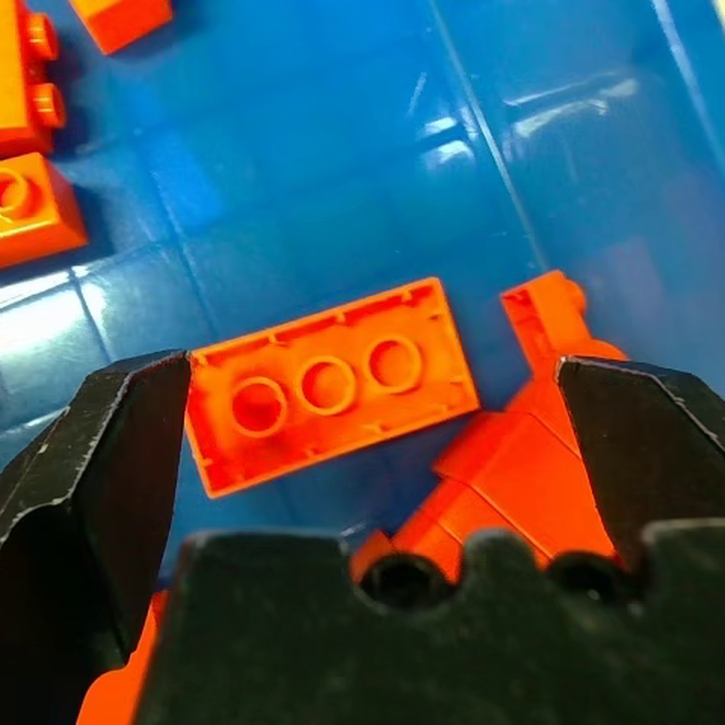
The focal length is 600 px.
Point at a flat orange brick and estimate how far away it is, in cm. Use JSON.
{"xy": [334, 387], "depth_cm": 12.9}
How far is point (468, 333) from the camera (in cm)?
14.0
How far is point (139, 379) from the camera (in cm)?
7.9
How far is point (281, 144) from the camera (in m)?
0.14
